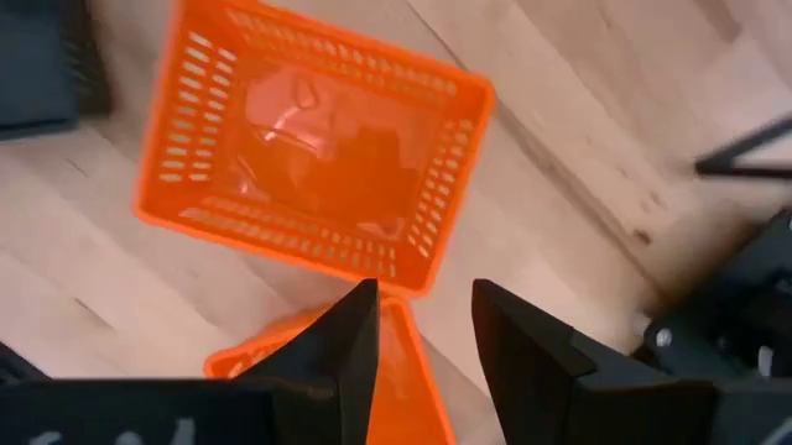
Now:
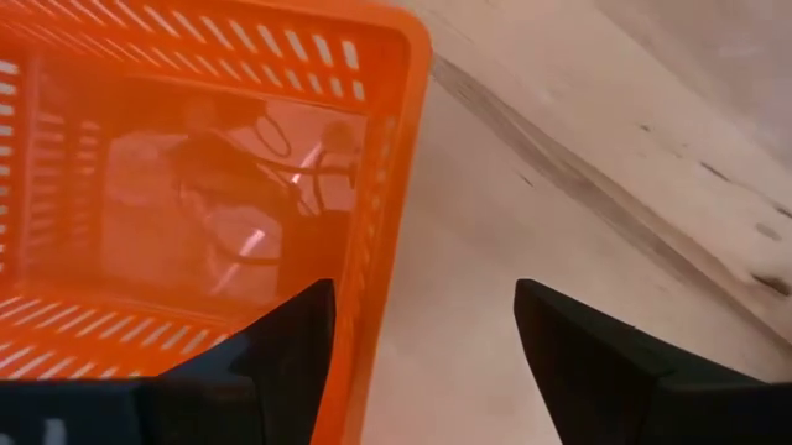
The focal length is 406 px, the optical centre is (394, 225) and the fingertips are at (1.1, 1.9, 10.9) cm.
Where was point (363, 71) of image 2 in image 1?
[456, 98]
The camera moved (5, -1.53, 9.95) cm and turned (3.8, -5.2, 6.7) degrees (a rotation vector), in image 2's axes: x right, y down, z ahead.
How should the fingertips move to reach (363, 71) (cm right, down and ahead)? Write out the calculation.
Match in image 1: (456, 98)
Lens distortion: small
Without the rotation = (456, 98) rotated by (-3.8, 5.2, -6.7) degrees = (479, 117)
Disparity in x = 479 − 363 = 116 px
Pixels from centre = 479 − 394 = 85 px
Depth = (focal length × move right − pixels from centre × move ahead) / disparity = (406 × 5 − 85 × 9.95) / 116 = (2030 − 845.75) / 116 = 1184.25 / 116 = 10.2 cm
Right of the camera = (x − centre x) × depth / focal length = (363 − 394) × 10.2 / 406 = -0.8 cm
Down from the camera = (y − centre y) × depth / focal length = (71 − 225) × 10.2 / 406 = -3.9 cm
From the fingertips = (right, down, depth) − fingertips = (-0.8, -3.9, 10.2) − (1.1, 1.9, 10.9) = (-1.9, -5.8, -0.7) cm
Between the fingers? no
